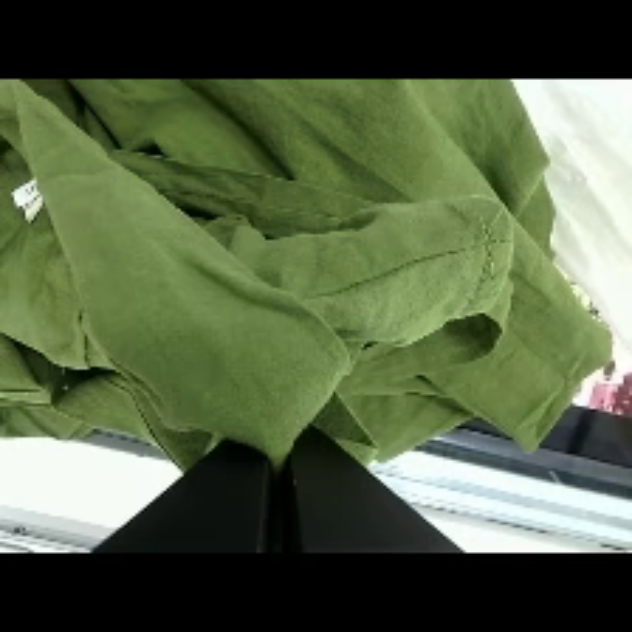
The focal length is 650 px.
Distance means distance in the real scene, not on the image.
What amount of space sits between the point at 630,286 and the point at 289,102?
246mm

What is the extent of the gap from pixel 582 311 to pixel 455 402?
9.2 centimetres

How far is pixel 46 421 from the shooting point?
1.471ft

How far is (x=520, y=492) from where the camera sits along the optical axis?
47.2cm

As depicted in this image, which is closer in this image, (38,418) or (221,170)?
(221,170)

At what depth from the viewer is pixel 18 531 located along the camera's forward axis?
49.1cm

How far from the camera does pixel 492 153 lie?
13.03 inches

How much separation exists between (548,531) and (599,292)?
0.18 m

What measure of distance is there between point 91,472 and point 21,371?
5.52 inches

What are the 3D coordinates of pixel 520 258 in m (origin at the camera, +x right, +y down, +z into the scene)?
(0.127, -0.047, 0.335)

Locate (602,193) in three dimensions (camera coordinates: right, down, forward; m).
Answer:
(0.192, -0.092, 0.380)

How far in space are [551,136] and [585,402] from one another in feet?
0.58

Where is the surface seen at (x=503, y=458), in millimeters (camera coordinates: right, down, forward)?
(164, 78, 465)

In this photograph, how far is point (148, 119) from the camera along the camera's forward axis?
341mm

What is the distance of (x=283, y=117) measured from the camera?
320mm

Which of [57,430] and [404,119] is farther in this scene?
[57,430]

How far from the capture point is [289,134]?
1.050 feet

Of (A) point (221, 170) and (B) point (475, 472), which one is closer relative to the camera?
(A) point (221, 170)

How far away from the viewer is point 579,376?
0.37m

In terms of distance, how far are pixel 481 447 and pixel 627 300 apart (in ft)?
0.45

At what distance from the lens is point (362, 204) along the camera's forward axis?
31.6 centimetres
